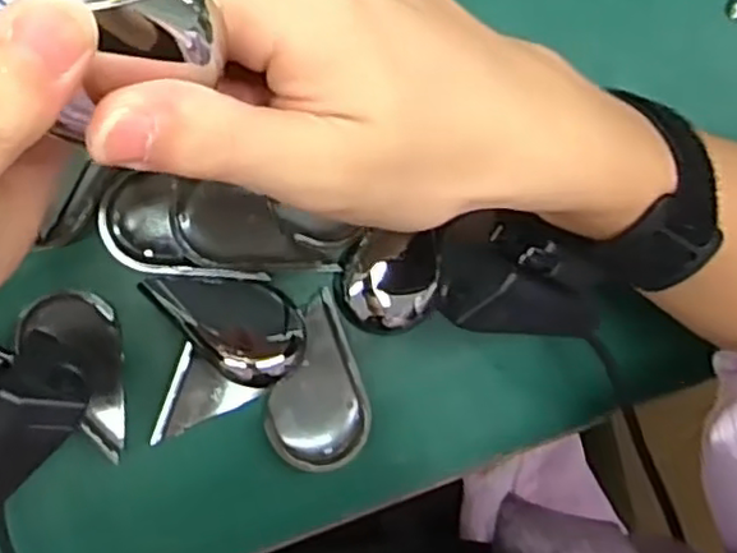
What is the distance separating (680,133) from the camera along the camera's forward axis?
0.934 ft

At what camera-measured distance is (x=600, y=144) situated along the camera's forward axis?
0.257 m

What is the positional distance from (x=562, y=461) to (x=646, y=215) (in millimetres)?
346

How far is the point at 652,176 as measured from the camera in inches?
10.57

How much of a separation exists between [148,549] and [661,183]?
0.282 meters

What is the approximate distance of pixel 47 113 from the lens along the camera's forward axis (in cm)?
15.3

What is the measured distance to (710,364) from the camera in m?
0.402

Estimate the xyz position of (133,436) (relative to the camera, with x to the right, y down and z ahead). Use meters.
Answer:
(-0.115, 0.078, 0.378)

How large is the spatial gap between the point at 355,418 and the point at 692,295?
157 millimetres

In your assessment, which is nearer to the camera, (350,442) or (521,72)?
(521,72)

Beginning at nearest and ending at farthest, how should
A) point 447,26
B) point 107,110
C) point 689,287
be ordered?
point 107,110
point 447,26
point 689,287

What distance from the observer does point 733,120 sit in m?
0.485

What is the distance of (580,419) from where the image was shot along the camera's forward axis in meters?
0.437

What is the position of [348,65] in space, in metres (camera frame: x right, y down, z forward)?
(-0.006, -0.051, 0.193)

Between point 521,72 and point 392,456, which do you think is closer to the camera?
point 521,72

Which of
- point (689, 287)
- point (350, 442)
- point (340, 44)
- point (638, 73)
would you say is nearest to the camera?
point (340, 44)

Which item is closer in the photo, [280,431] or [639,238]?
[639,238]

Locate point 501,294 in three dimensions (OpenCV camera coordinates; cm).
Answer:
(4.5, 0.6, 29.6)

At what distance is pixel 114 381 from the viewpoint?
375 mm

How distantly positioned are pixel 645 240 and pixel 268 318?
0.631ft

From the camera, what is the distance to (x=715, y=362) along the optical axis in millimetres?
400

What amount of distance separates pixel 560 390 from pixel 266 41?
294 mm

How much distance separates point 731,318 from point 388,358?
148mm
